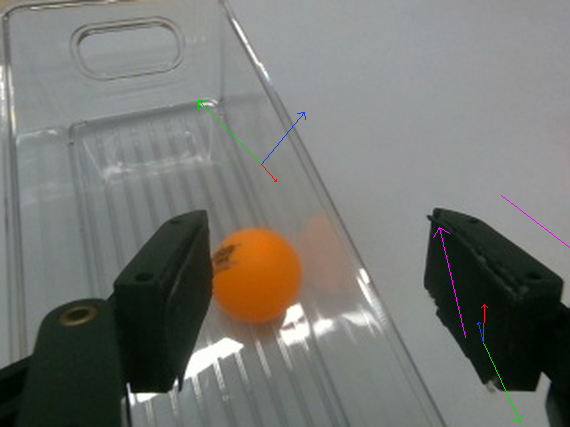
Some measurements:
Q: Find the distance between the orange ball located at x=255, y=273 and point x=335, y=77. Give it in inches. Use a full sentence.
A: As the crow flies, the orange ball located at x=255, y=273 to point x=335, y=77 is 7.1 inches.
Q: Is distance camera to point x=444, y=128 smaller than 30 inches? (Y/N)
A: Y
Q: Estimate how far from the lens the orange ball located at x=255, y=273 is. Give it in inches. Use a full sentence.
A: The photo places the orange ball located at x=255, y=273 at a depth of 6.2 inches.
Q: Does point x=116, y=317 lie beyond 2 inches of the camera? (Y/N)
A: Y
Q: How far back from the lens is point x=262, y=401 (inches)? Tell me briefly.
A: The distance from the camera to point x=262, y=401 is 6.6 inches.
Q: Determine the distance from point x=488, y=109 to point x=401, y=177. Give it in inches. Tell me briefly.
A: From point x=488, y=109 to point x=401, y=177 it is 4.0 inches.
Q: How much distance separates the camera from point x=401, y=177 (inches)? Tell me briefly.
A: The distance between the lens and point x=401, y=177 is 9.5 inches.
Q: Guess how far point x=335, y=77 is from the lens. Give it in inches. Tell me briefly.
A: The distance from the camera to point x=335, y=77 is 11.0 inches.
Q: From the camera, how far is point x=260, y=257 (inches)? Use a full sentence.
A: From the viewpoint of this photo, point x=260, y=257 is 6.3 inches away.
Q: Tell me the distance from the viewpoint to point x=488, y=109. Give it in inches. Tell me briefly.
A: In camera coordinates, point x=488, y=109 has a depth of 11.1 inches.
